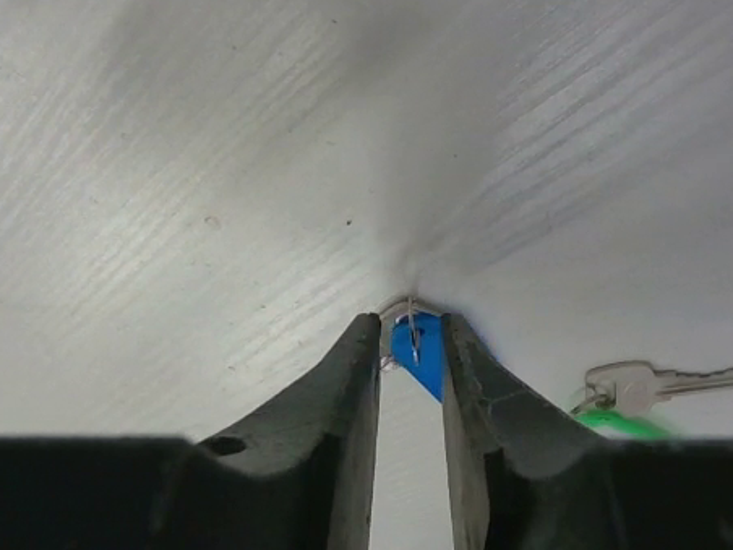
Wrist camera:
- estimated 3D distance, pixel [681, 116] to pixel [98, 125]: 116 mm
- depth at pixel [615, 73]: 112 mm
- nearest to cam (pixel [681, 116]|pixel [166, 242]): Pixel [681, 116]
